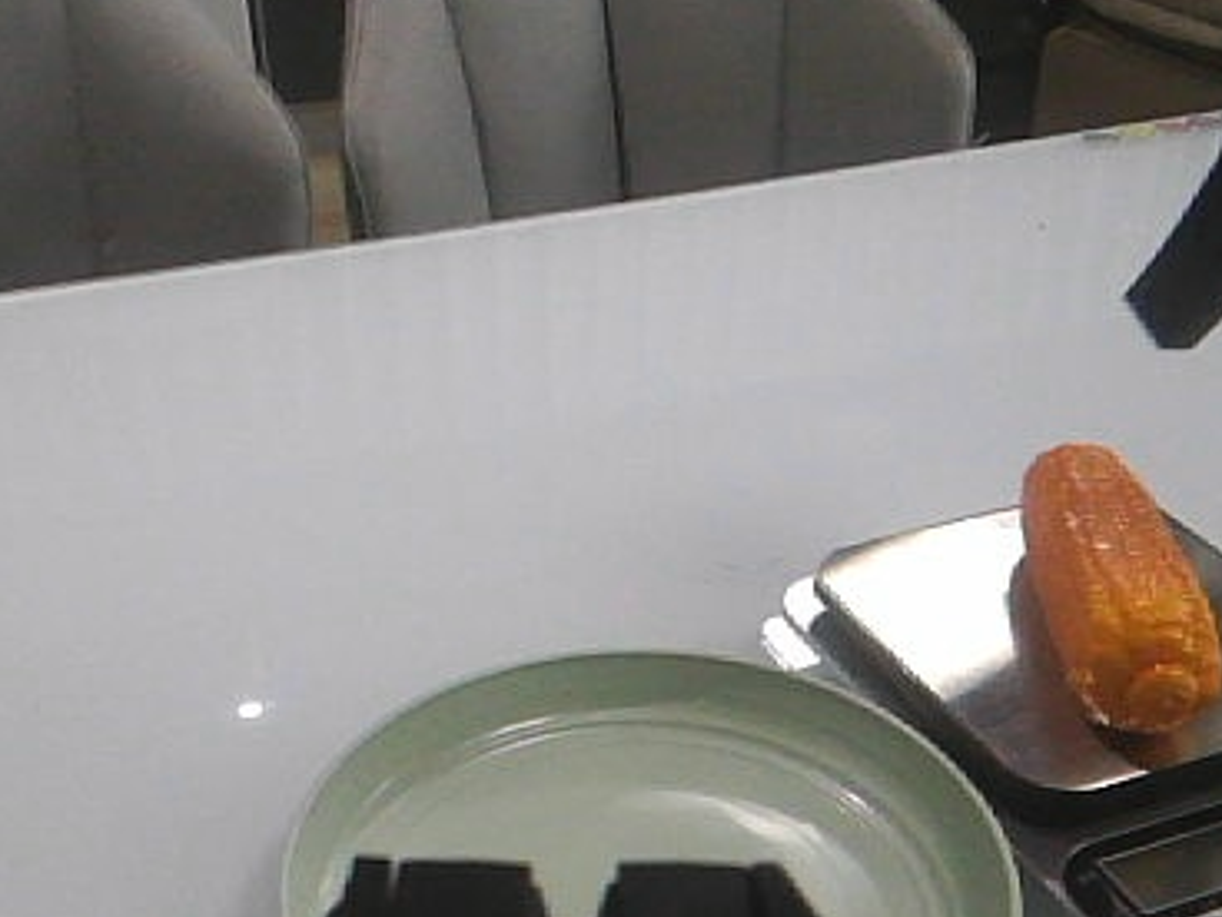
Edge to edge, the corn spans 42 mm.
